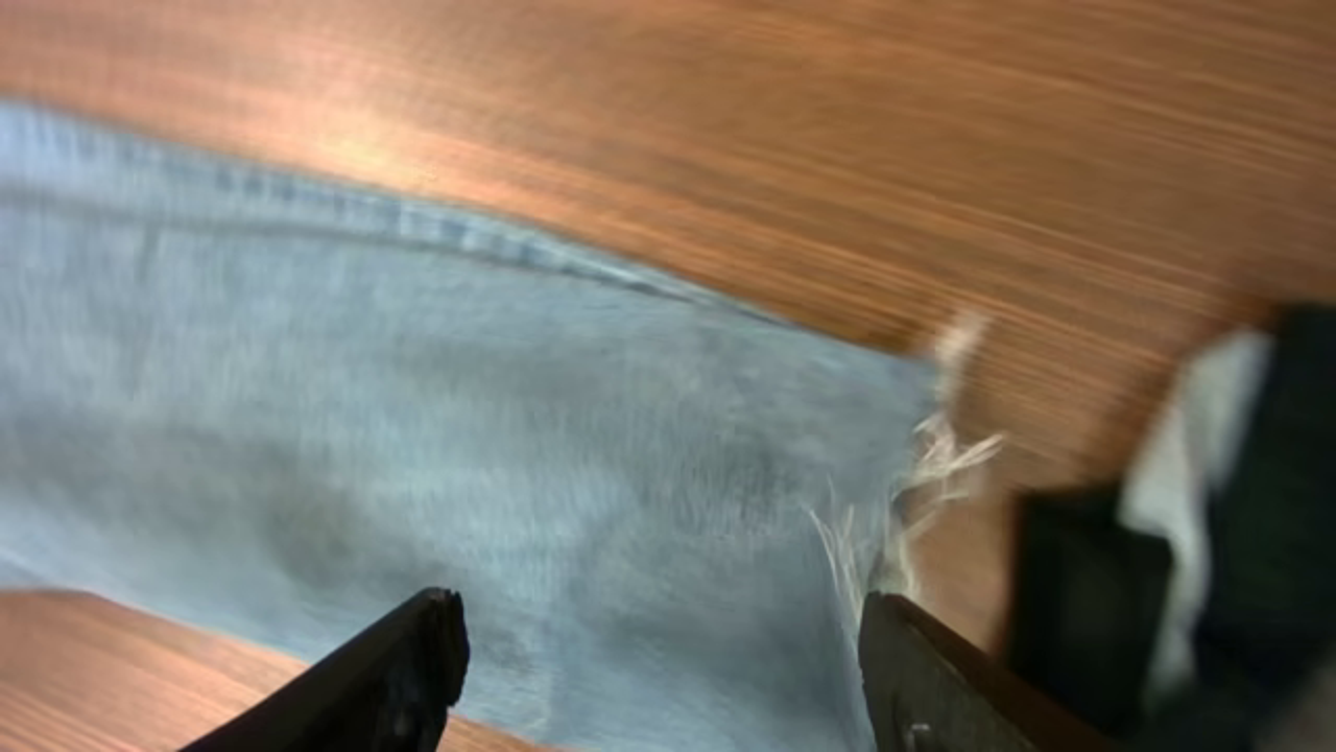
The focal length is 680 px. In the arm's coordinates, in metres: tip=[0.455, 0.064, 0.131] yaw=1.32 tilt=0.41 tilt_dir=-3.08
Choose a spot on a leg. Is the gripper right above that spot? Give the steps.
Leg: pixel (418, 418)
Where the gripper would land: (718, 460)
Gap right in the image ≈ -0.111 m
Gap up in the image ≈ 0.012 m
Image right, in the arm's axes = (cos(yaw), sin(yaw)) = (cos(1.32), sin(1.32)) = (0.248, 0.969)
Image up, in the arm's axes = (-sin(yaw), cos(yaw)) = (-0.969, 0.248)
Move = gap right × image right + gap up × image up = -0.111 × (0.248, 0.969) + 0.012 × (-0.969, 0.248) = (-0.039, -0.105) m
Target = tip + move = (0.455, 0.064) + (-0.039, -0.105) = (0.416, -0.041) m
Distance to move = √((-0.039)² + (-0.105)²) = 0.112 m
Lined up (within 0.02 m)? 0.112 ≥ 0.02, so no
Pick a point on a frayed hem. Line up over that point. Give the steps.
Frayed hem: pixel (929, 471)
Where the gripper would land: (718, 460)
Gap right in the image ≈ 0.069 m
Gap up in the image ≈ -0.002 m
Image right, in the arm's axes = (cos(yaw), sin(yaw)) = (cos(1.32), sin(1.32)) = (0.248, 0.969)
Image up, in the arm's axes = (-sin(yaw), cos(yaw)) = (-0.969, 0.248)
Move = gap right × image right + gap up × image up = 0.069 × (0.248, 0.969) + (-0.002) × (-0.969, 0.248) = (0.019, 0.066) m
Target = tip + move = (0.455, 0.064) + (0.019, 0.066) = (0.474, 0.130) m
Distance to move = √(0.019² + 0.066²) = 0.069 m
Lined up before the move (within 0.02 m)? 0.069 ≥ 0.02, so no
